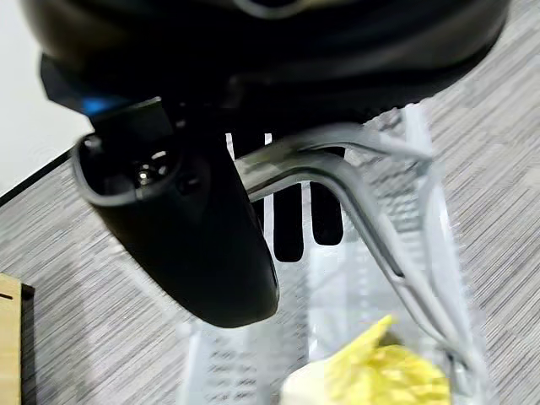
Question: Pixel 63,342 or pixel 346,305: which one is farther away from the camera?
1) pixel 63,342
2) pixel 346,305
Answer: 1

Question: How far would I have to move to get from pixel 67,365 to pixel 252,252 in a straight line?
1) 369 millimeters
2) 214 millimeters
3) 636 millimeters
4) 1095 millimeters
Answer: 4

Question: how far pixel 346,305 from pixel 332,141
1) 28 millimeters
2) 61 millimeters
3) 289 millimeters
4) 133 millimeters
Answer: 3

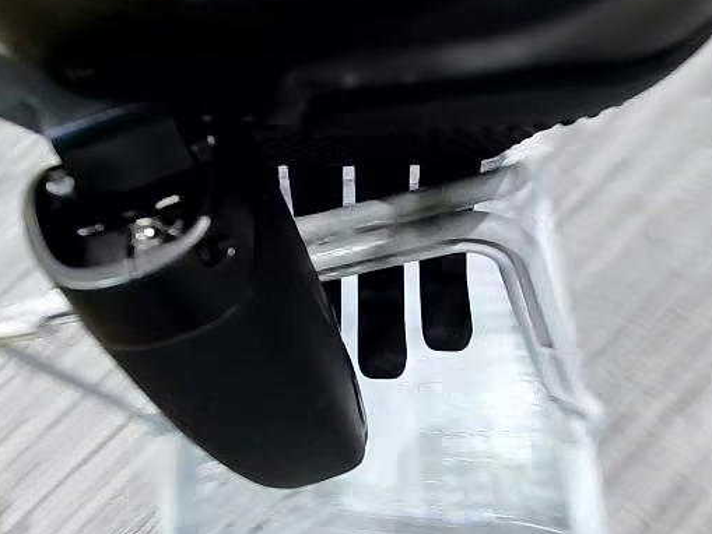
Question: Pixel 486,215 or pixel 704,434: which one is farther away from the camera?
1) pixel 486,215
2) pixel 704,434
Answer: 2

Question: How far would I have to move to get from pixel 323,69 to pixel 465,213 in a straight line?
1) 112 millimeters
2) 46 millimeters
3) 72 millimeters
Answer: 2

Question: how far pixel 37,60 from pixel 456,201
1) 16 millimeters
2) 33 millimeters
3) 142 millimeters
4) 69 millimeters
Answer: 4

